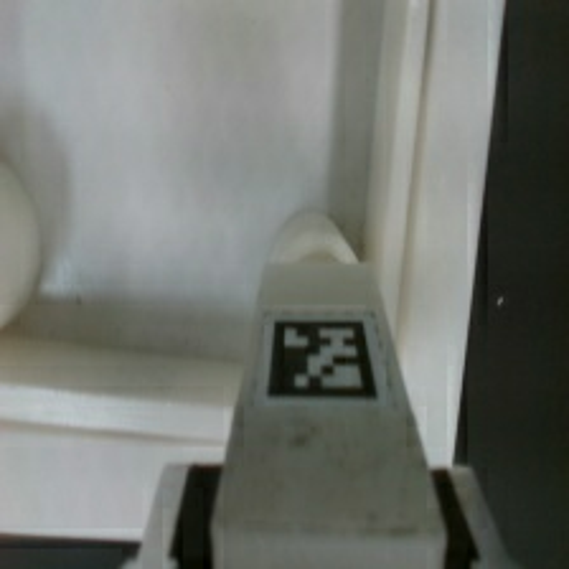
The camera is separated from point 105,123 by 14.3 centimeters.
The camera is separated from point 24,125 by 14.1 centimeters.
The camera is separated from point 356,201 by 15.2 centimeters.
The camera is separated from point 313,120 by 14.7 centimeters.
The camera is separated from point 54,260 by 14.8 centimeters.
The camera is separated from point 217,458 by 13.5 centimeters.
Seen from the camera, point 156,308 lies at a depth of 15.2 centimeters.
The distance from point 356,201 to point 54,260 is 11.2 centimeters.
